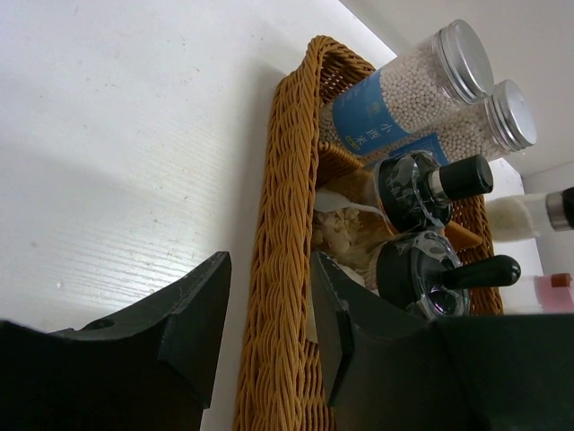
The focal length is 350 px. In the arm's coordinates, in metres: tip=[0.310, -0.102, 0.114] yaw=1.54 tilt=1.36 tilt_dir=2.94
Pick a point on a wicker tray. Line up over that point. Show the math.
Wicker tray: pixel (280, 392)
Spot straight below the gripper: (171, 297)
Offset right in the image ~ 0.049 m
Offset up in the image ~ -0.054 m
Image right, in the arm's axes = (cos(yaw), sin(yaw)) = (cos(1.54), sin(1.54)) = (0.031, 1.000)
Image up, in the arm's axes = (-sin(yaw), cos(yaw)) = (-1.000, 0.031)
Move = offset right * image right + offset up * image up = 0.049 * (0.031, 1.000) + (-0.054) * (-1.000, 0.031) = (0.056, 0.047) m
Goal = tip + move = (0.310, -0.102) + (0.056, 0.047) = (0.366, -0.055) m
Distance to move = sqrt(0.056**2 + 0.047**2) = 0.073 m
Already lined up (within 0.02 m)? 0.073 >= 0.02, so no
